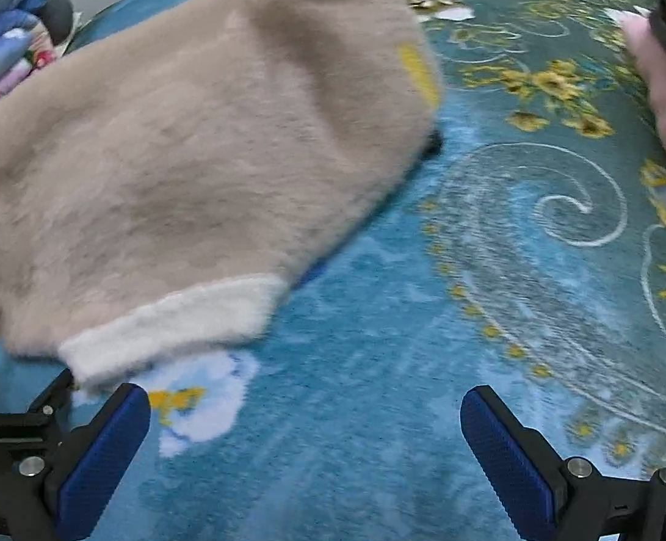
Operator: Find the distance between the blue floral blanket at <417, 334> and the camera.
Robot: About 0.177 meters.
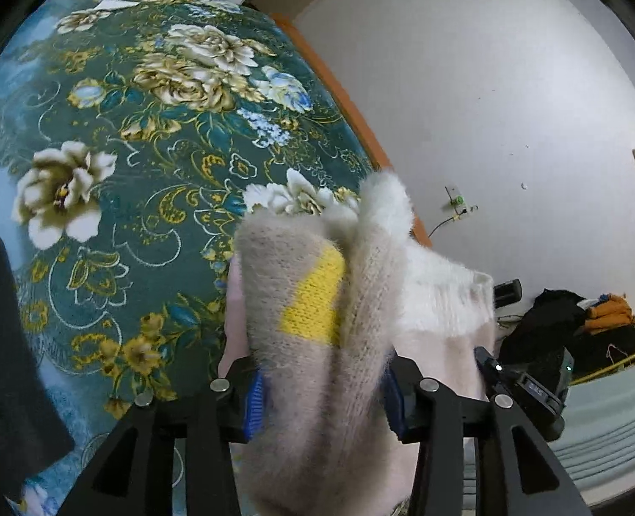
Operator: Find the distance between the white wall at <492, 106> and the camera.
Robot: About 1.117 meters.
